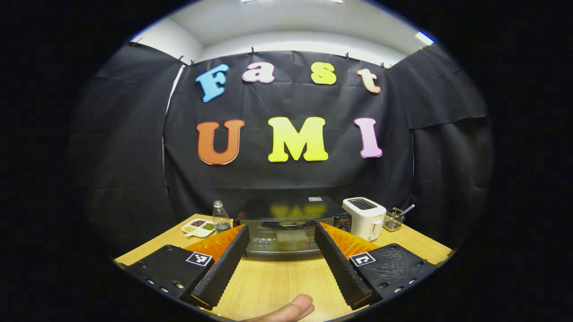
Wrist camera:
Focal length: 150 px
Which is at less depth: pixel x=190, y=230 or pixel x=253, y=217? pixel x=253, y=217
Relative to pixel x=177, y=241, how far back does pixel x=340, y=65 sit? roughly 0.362 meters
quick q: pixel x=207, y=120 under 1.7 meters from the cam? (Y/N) Y
